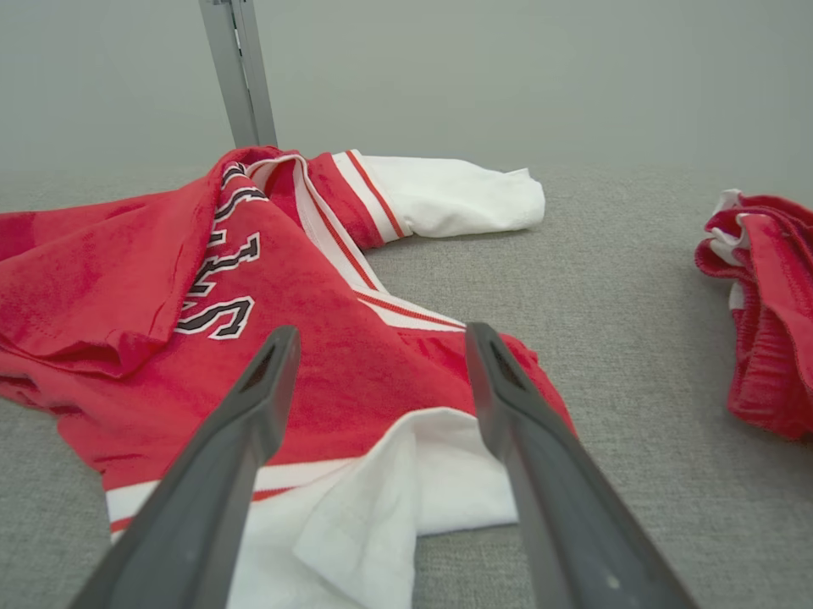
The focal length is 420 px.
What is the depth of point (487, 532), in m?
0.142
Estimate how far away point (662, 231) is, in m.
0.272
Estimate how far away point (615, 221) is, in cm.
28.2
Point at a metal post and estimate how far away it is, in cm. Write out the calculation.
Pixel: (240, 77)
Edges: (216, 76), (263, 68)
Apparent span = √((263 − 216)² + (76 − 68)²) = 48 px
Actual span ≈ 7.4 cm
Distance = focal length × actual span ÷ apparent span = 420 × 7.4 ÷ 48 = 64.8 cm
